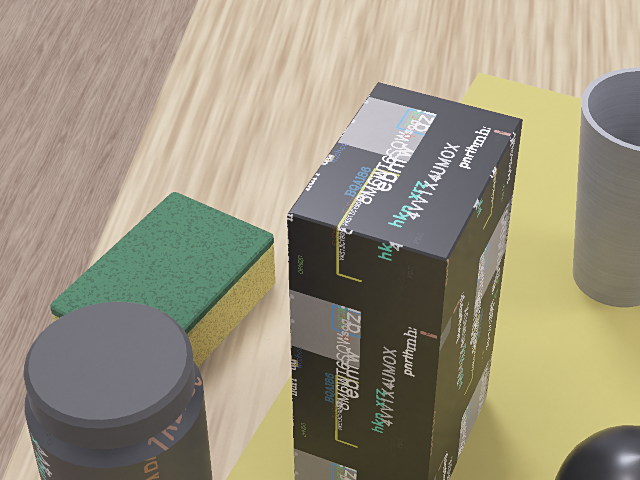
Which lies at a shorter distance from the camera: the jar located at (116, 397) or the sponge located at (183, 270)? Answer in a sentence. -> The jar is closer.
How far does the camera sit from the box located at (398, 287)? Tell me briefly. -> Approximately 46.8cm.
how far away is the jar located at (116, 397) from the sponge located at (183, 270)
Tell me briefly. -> ~20.9cm
